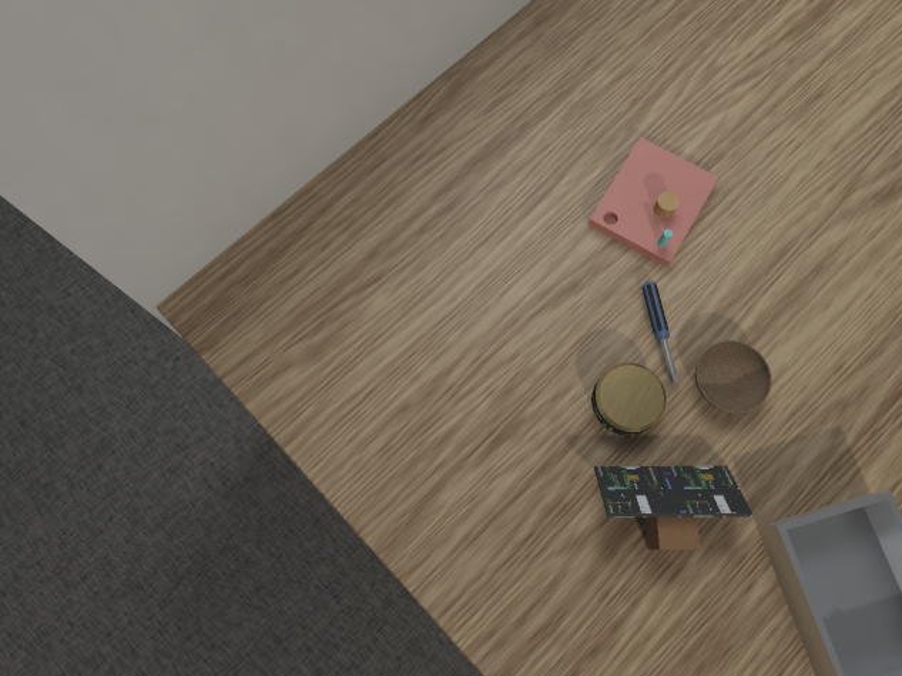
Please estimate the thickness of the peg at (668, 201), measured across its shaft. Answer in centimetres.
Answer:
2.7
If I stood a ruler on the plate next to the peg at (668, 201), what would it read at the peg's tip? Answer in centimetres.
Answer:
2.2
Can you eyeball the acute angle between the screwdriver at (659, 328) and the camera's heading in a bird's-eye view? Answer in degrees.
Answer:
7
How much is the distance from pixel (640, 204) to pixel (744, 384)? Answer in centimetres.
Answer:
26.9
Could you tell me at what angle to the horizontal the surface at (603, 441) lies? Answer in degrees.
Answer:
0
